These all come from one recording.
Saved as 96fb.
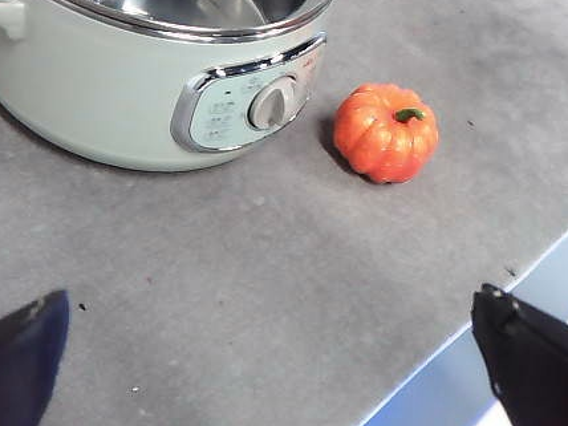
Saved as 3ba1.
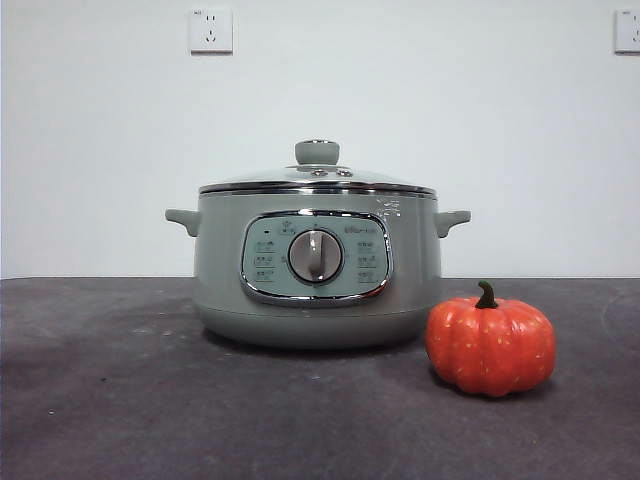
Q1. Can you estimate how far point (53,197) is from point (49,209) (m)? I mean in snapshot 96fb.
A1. Just about 0.010 metres.

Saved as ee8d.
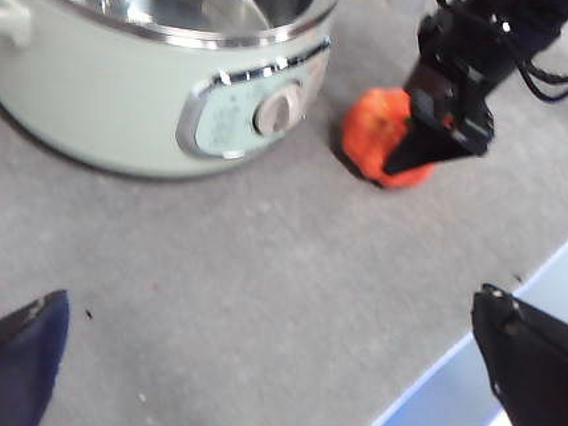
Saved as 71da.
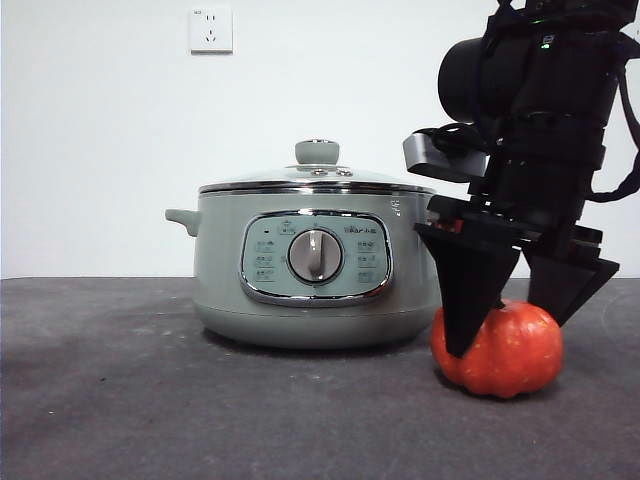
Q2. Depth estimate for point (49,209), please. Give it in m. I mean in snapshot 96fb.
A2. Approximately 0.395 metres.

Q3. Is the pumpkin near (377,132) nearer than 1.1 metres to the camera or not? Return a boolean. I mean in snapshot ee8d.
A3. True

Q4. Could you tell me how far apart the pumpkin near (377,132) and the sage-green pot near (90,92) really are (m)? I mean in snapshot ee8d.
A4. Estimated: 0.216 metres.

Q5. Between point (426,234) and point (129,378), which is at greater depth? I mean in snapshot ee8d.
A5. Point (426,234), by depth.

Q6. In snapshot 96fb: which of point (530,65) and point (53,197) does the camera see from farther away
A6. Point (530,65), I'd say.

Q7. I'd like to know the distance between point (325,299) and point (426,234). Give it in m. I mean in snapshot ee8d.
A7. It comes to 0.112 metres.

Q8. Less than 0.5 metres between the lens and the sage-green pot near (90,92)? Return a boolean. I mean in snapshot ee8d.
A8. True

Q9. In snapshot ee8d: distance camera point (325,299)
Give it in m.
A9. Looks like 0.419 metres.

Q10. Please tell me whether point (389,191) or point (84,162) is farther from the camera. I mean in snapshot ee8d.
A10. Point (389,191) is more distant.

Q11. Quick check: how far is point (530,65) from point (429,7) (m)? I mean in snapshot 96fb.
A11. Just about 0.127 metres.

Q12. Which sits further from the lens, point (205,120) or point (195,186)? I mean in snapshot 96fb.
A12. I think point (195,186).

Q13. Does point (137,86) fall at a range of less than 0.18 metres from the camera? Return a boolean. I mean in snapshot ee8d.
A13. False

